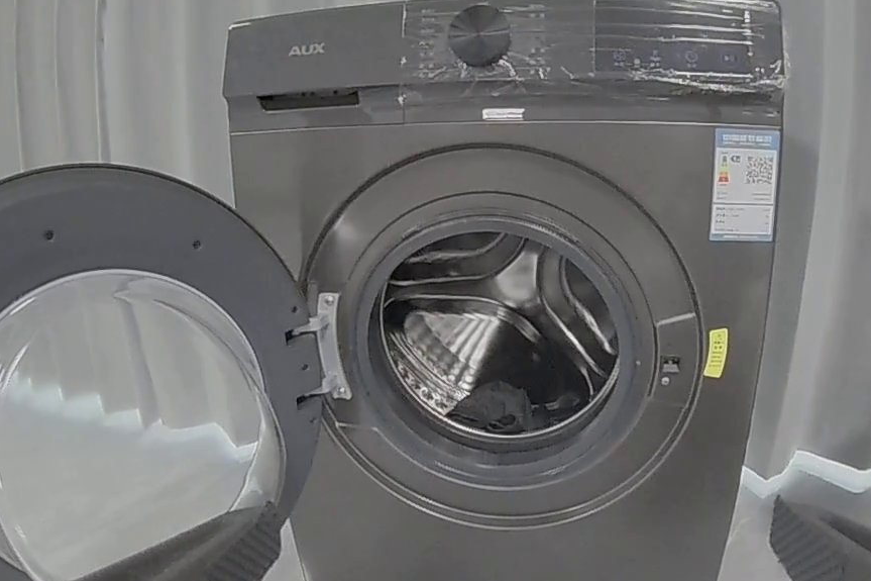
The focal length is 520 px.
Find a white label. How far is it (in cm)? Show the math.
Pixel: (747, 154)
Edge pixels: (742, 240), (749, 129)
Size in pixels = sqrt((749 - 742)**2 + (240 - 129)**2) = 111 px
True size ~ 11.0 cm
Depth = focal length * true size / size in pixels = 520 * 11.0 / 111 = 51.5 cm
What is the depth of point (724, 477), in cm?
56.1
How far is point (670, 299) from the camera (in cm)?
53.0
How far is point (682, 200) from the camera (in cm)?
49.9
